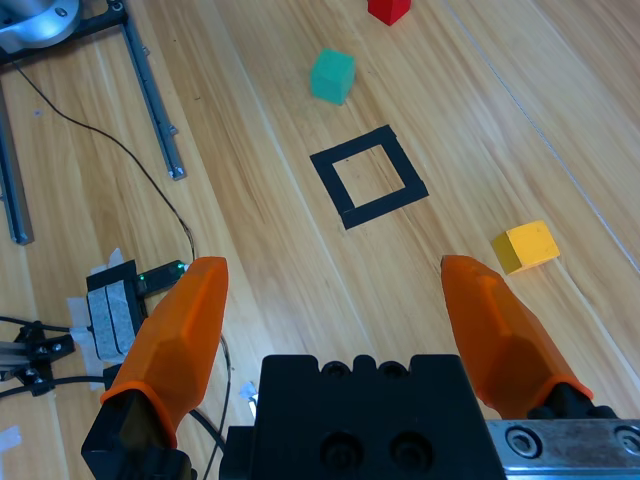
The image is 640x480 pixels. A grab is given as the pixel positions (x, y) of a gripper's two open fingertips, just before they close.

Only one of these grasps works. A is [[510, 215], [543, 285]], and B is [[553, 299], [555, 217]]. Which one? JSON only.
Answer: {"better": "A", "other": "slips"}

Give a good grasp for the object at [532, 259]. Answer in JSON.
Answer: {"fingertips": [[478, 242], [561, 260]]}

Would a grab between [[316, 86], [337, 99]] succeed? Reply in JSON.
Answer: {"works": false, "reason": "too_narrow"}

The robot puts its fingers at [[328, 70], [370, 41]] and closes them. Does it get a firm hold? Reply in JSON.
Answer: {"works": false, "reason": "finger_hits_object"}

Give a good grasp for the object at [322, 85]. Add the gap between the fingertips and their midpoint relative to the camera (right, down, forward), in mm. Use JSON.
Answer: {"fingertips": [[304, 78], [361, 92]], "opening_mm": 73, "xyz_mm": [16, -199, 476]}

